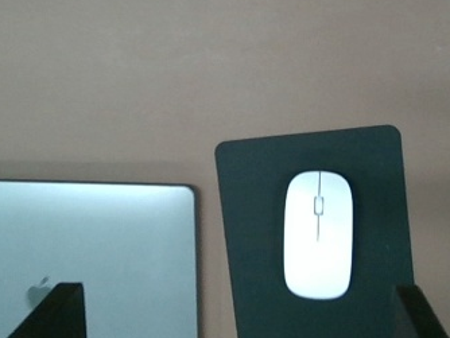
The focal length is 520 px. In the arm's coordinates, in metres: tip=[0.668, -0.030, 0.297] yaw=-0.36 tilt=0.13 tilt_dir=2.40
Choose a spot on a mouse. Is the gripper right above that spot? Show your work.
Mouse: at (318, 199)
Going straight down, the gripper lands at: (298, 173)
Error right in the picture ≈ 0.016 m
Error up in the picture ≈ -0.022 m
Picture right, in the arm's axes = (cos(yaw), sin(yaw)) = (cos(-0.36), sin(-0.36)) = (0.936, -0.352)
Picture up, in the arm's axes = (-sin(yaw), cos(yaw)) = (0.352, 0.936)
Move = error right × picture right + error up × picture up = 0.016 × (0.936, -0.352) + (-0.022) × (0.352, 0.936) = (0.007, -0.026) m
Target = tip + move = (0.668, -0.030) + (0.007, -0.026) = (0.675, -0.056) m
Length of the move = √(0.007² + (-0.026)²) = 0.027 m
Lined up (within 0.02 m)? 0.027 ≥ 0.02, so no
